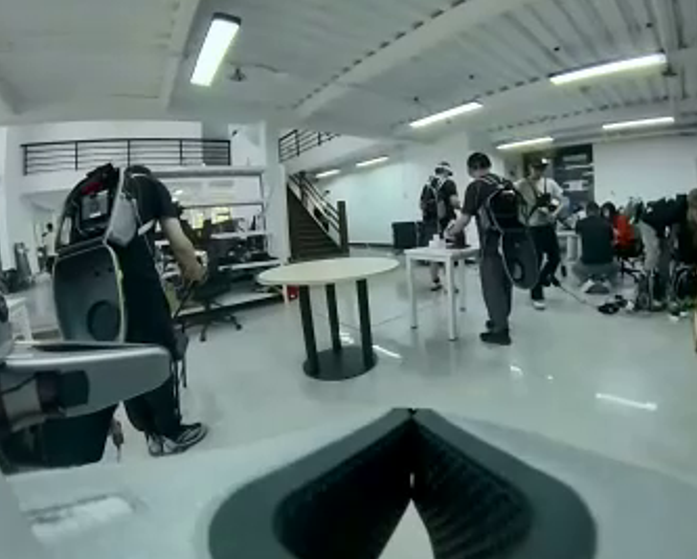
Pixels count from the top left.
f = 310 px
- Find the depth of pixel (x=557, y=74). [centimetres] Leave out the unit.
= 243
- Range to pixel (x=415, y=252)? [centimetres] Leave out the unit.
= 277
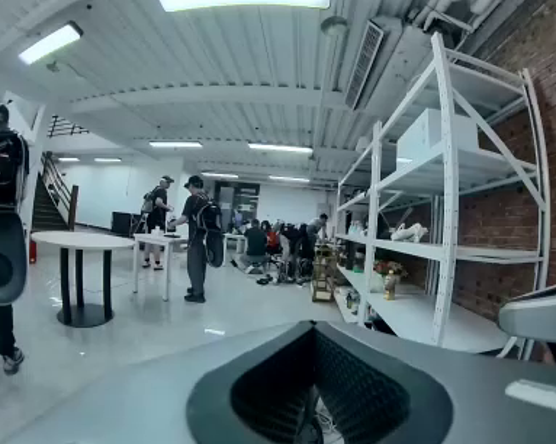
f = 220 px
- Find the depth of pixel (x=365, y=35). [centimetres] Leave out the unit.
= 140
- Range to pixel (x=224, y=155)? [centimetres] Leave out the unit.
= 530
